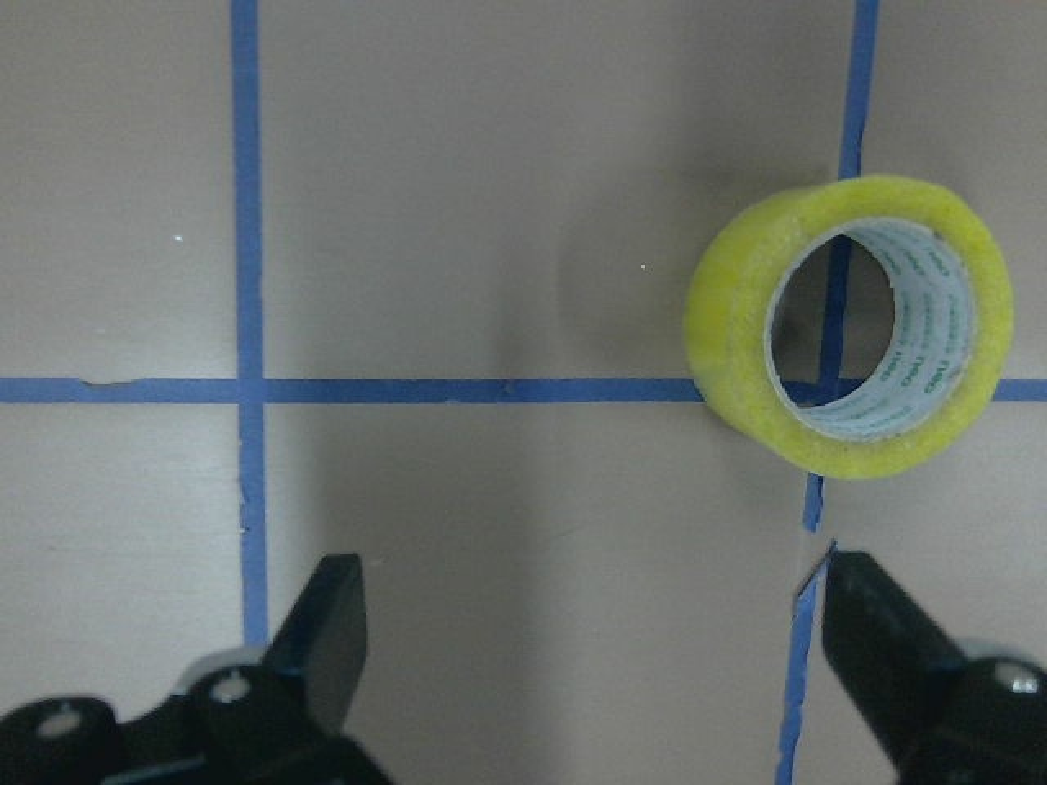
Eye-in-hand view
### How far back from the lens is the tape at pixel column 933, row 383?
29.9cm

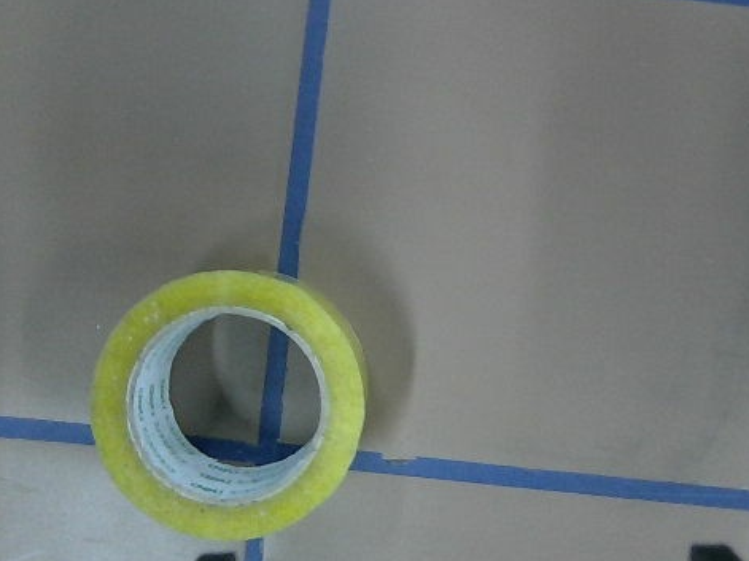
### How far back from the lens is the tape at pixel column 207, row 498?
30.4cm

